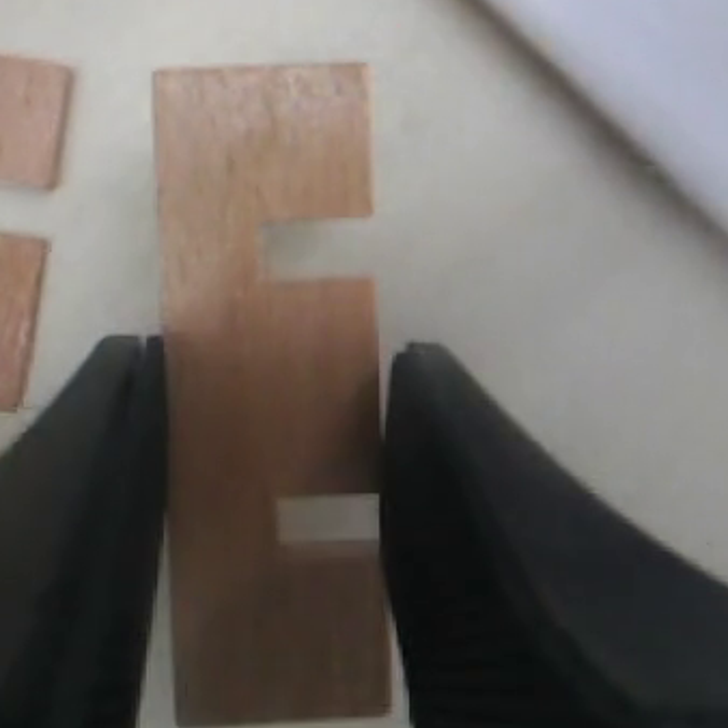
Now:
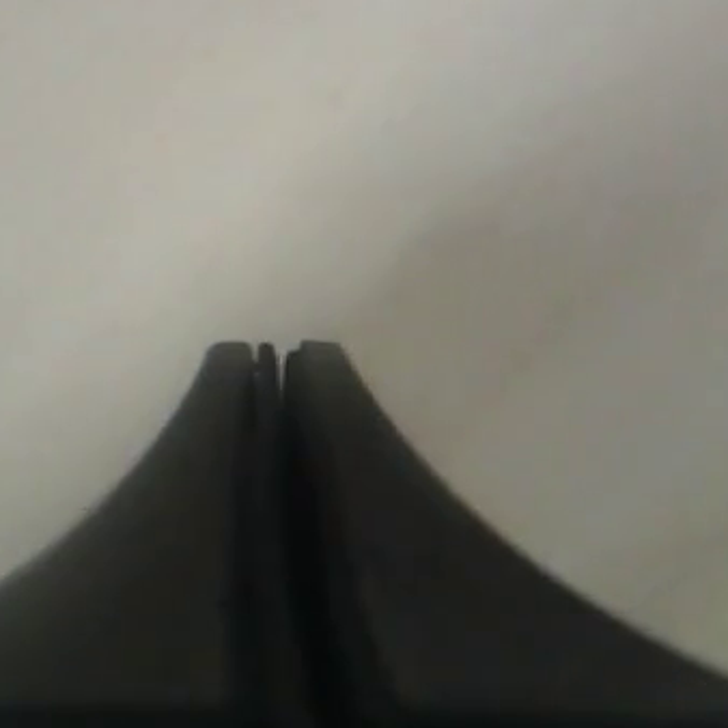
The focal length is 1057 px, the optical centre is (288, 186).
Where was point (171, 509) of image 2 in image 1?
on the gripper
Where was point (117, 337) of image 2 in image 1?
out of view
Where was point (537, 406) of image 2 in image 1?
out of view
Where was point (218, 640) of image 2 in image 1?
on the gripper
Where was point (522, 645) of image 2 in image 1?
on the gripper
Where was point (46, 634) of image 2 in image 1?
on the gripper
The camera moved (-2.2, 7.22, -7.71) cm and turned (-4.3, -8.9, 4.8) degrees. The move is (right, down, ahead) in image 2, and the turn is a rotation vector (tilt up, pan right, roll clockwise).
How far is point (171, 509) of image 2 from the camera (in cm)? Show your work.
Match in image 1: it moves with the camera, so can't triangulate
Depth ~ 8.0 cm
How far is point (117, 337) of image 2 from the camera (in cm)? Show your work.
Match in image 1: out of view, so can't triangulate
Depth ~ 24.8 cm
